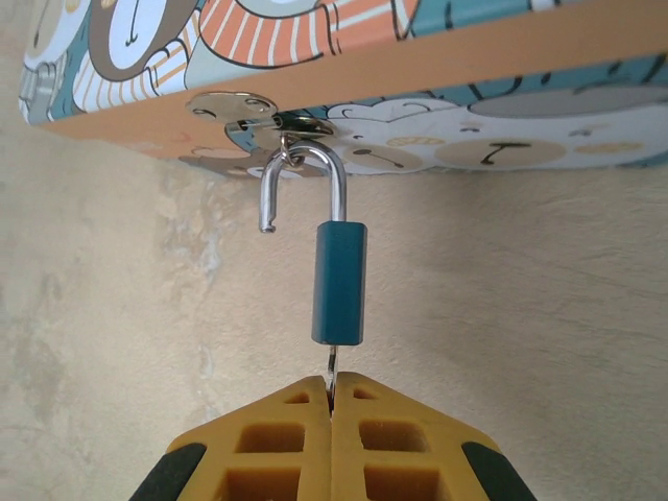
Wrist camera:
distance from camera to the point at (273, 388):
5.9 in
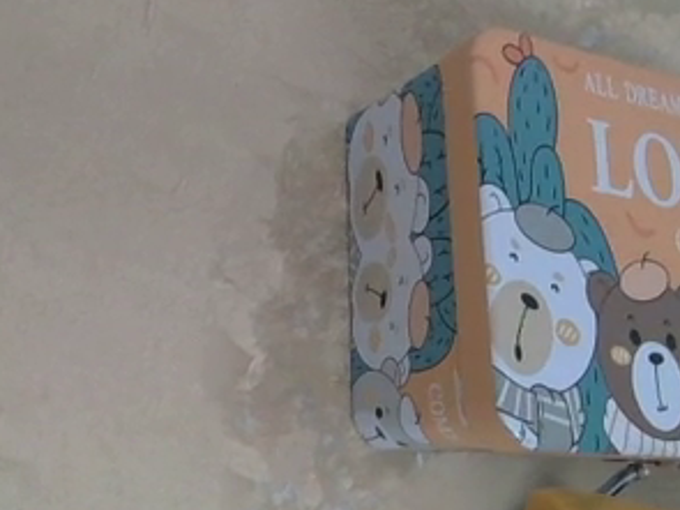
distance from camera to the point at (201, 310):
11.5 in
